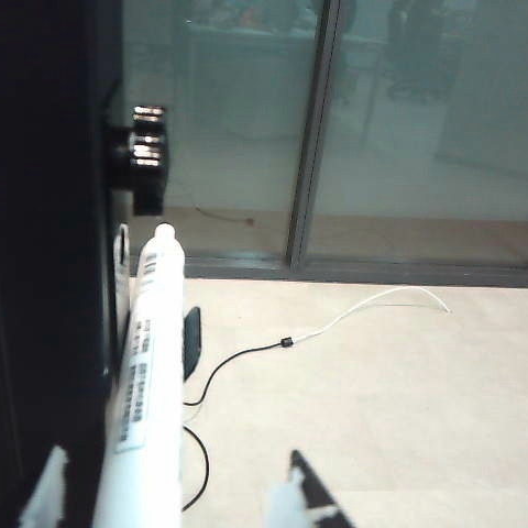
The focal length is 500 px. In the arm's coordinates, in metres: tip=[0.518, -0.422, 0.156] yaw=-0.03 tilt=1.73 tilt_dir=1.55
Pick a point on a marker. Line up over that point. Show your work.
Marker: at (147, 374)
Where the gripper would land: (177, 457)
Offset right in the image ≈ -0.008 m
Offset up in the image ≈ 0.016 m
Image right, in the arm's axes = (cos(yaw), sin(yaw)) = (cos(-0.03), sin(-0.03)) = (1.000, -0.030)
Image up, in the arm's axes = (-sin(yaw), cos(yaw)) = (0.030, 1.000)
Move = offset right * image right + offset up * image up = -0.008 * (1.000, -0.030) + 0.016 * (0.030, 1.000) = (-0.008, 0.016) m
Goal = tip + move = (0.518, -0.422) + (-0.008, 0.016) = (0.510, -0.406) m
Distance to move = sqrt((-0.008)^2 + 0.016^2) = 0.018 m
Lined up before moving (within 0.02 m)? 0.018 < 0.02, so yes
